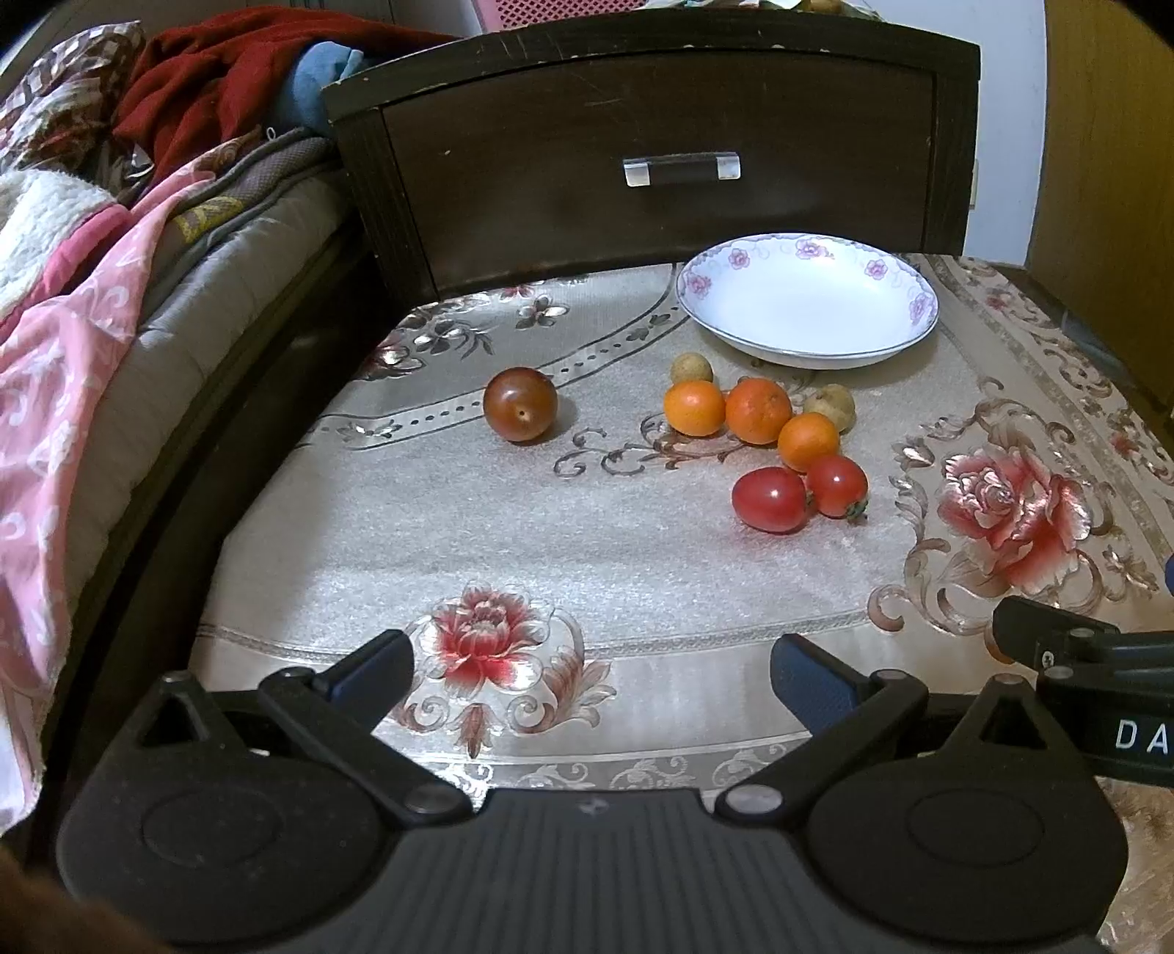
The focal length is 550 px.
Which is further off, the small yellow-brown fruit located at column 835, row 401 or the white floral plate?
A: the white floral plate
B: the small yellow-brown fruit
A

